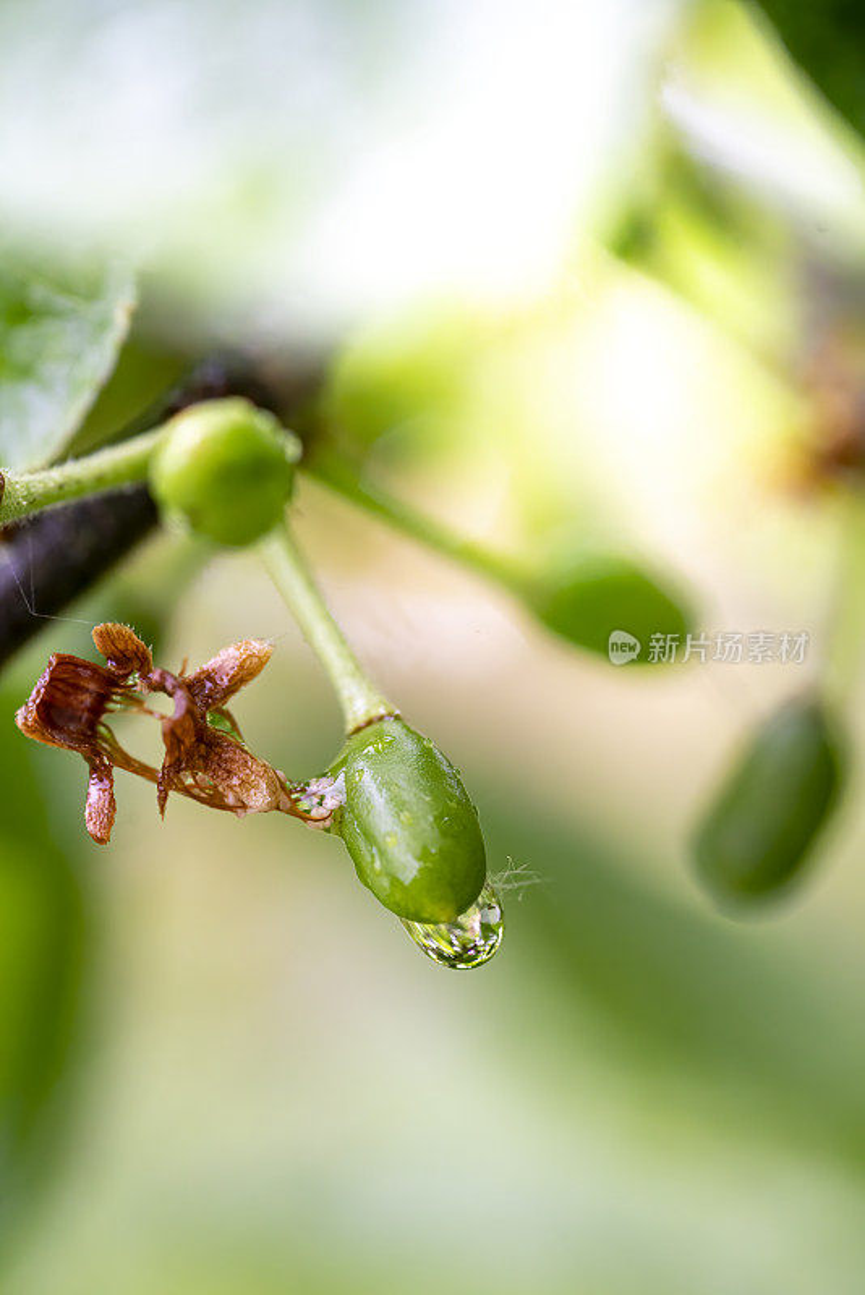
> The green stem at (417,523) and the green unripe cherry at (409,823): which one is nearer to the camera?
The green unripe cherry.
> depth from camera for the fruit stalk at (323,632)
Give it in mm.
92 mm.
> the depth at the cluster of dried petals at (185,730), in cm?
8.3 cm.
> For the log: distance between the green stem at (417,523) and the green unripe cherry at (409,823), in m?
0.039 m.
